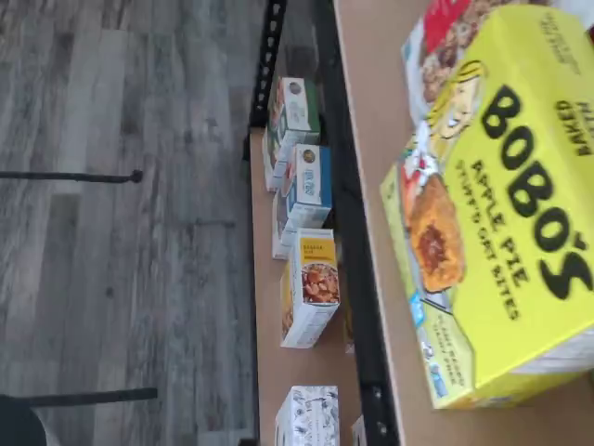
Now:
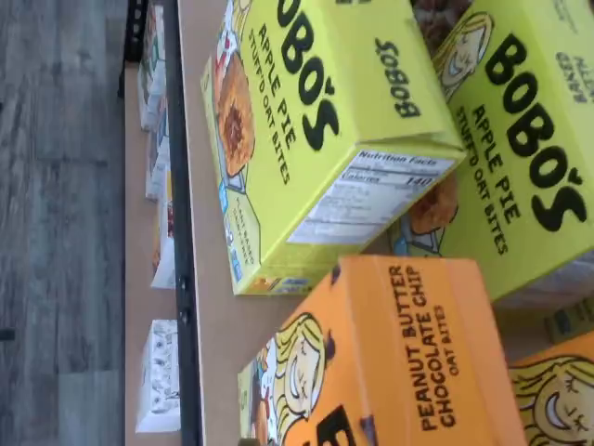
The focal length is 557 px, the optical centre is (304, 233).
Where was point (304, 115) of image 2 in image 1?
[542, 260]
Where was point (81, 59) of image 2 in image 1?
[209, 127]
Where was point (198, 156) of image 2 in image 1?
[384, 263]
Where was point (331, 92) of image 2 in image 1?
[582, 247]
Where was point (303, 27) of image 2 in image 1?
[538, 175]
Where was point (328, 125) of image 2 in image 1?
[577, 278]
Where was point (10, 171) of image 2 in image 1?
[151, 236]
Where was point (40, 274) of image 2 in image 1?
[179, 334]
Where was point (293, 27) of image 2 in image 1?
[524, 173]
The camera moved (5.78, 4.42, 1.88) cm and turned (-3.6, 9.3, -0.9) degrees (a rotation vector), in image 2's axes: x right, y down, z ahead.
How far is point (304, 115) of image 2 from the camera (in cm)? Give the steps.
In image 1: (542, 260)
Lens distortion: small
Corrected for the turn = (542, 260) rotated by (3.6, -9.3, 0.9) degrees = (441, 227)
Parallax in x = 441 - 304 = 137 px
Pixels from centre = 441 - 304 = 137 px
Depth = (focal length * move right - pixels from centre * move ahead) / parallax = (557 * 5.78 - 137 * 1.88) / 137 = (3219.46 - 257.56) / 137 = 2961.9 / 137 = 21.6 cm
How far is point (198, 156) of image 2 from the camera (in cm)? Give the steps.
In image 1: (384, 263)
Lens distortion: small
Corrected for the turn = (384, 263) rotated by (3.6, -9.3, 0.9) degrees = (293, 228)
Parallax in x = 293 - 198 = 95 px
Pixels from centre = 293 - 304 = -11 px
Depth = (focal length * move right - pixels from centre * move ahead) / parallax = (557 * 5.78 - (-11) * 1.88) / 95 = (3219.46 - (-20.68)) / 95 = 3240.14 / 95 = 34.1 cm
